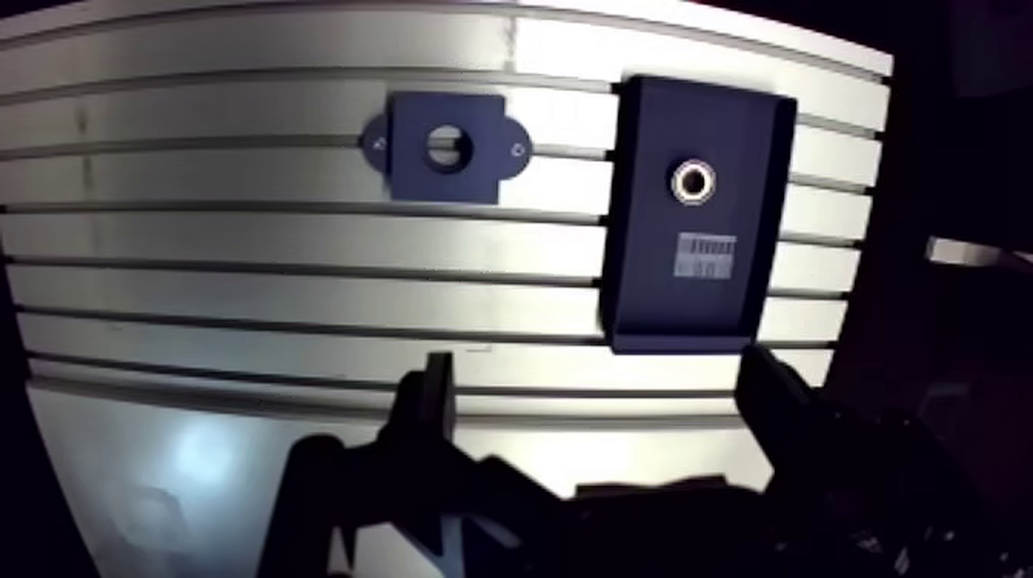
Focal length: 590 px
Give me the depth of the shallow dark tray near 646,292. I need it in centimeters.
45.4 cm.
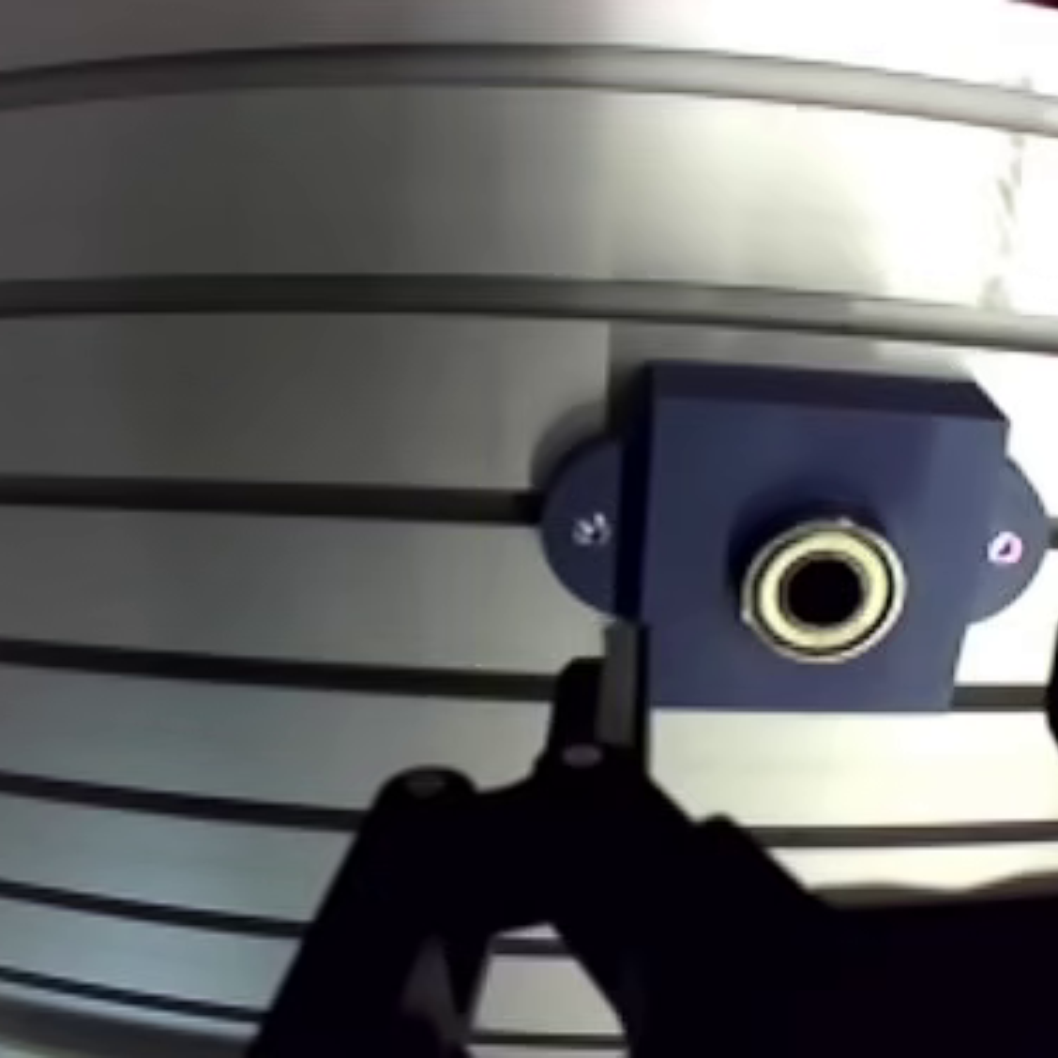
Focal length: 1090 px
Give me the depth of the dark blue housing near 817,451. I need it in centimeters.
21.8 cm.
